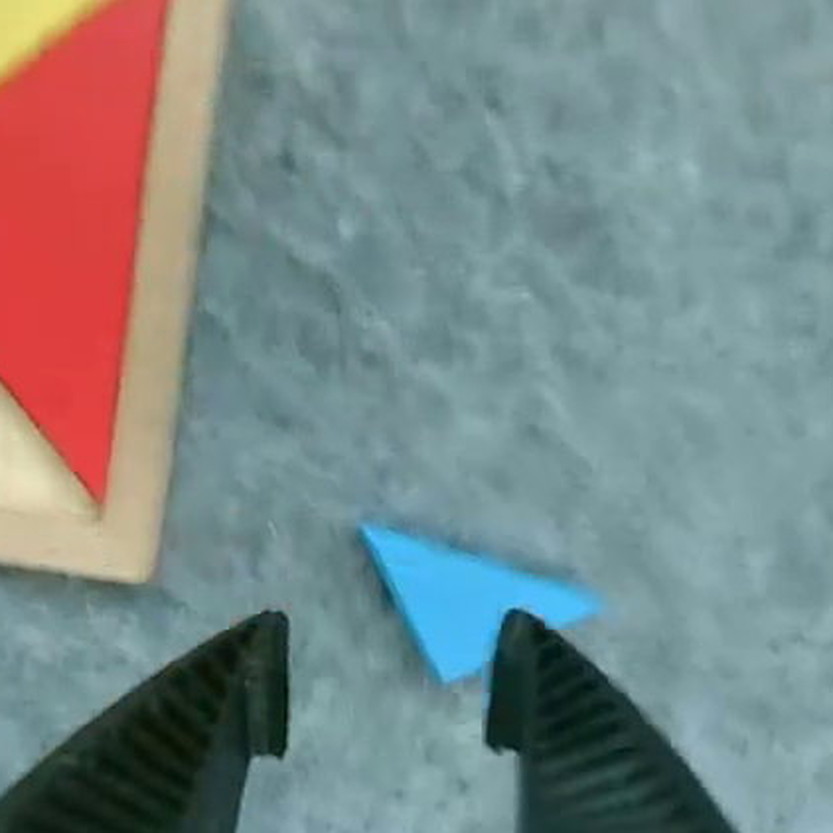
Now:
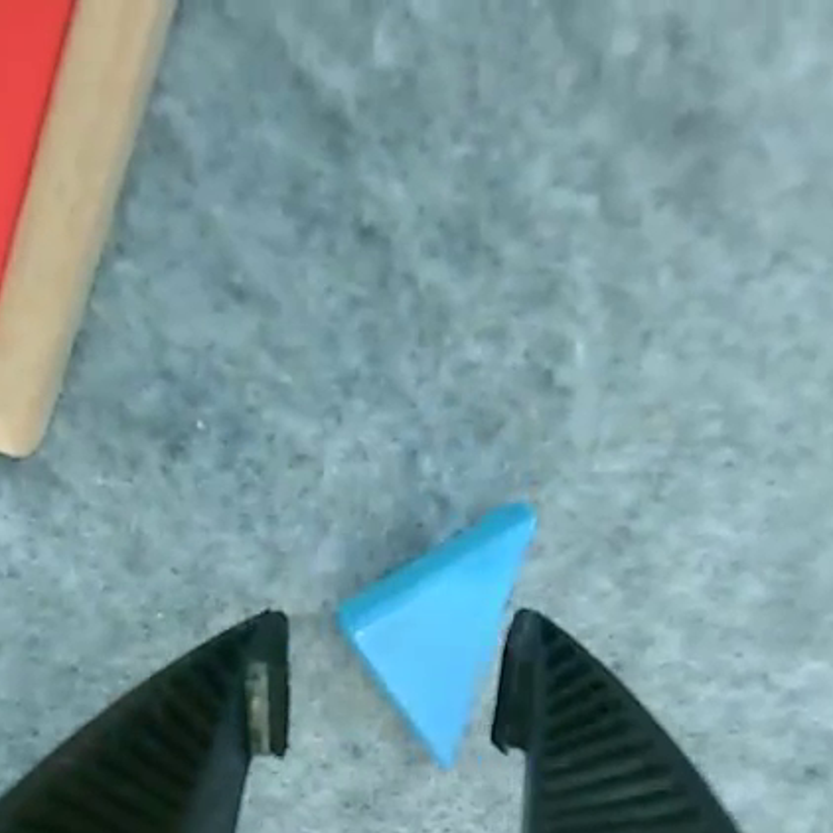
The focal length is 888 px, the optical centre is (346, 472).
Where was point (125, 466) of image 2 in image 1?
[221, 573]
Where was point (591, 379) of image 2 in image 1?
[568, 421]
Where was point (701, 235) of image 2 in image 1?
[617, 295]
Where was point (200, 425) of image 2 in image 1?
[271, 527]
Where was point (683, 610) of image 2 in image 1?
[706, 597]
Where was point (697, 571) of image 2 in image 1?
[711, 559]
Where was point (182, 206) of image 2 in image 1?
[228, 367]
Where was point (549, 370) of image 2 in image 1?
[533, 422]
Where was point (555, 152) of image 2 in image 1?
[489, 264]
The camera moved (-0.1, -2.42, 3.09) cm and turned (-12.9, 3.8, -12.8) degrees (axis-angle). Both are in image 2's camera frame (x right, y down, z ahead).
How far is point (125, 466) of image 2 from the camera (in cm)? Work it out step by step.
In image 1: (221, 573)
Lens distortion: small
Without the rotation = (221, 573) rotated by (12.9, -3.8, 12.8) degrees = (163, 336)
Parallax in y = 336 - 466 = -130 px
Pixels from centre = 336 - 472 = -136 px
Depth = (focal length · move down - pixels from centre · move ahead) / parallax = (888 · (-2.42) - (-136) · 3.09) / (-130) = (-2148.96 - (-420.24)) / (-130) = -1728.72 / (-130) = 13.3 cm
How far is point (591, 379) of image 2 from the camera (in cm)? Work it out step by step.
In image 1: (568, 421)
Lens distortion: small
Without the rotation = (568, 421) rotated by (12.9, -3.8, 12.8) degrees = (541, 264)
Parallax in y = 264 - 379 = -115 px
Pixels from centre = 264 - 472 = -208 px
Depth = (focal length · move down - pixels from centre · move ahead) / parallax = (888 · (-2.42) - (-208) · 3.09) / (-115) = (-2148.96 - (-642.72)) / (-115) = -1506.24 / (-115) = 13.1 cm
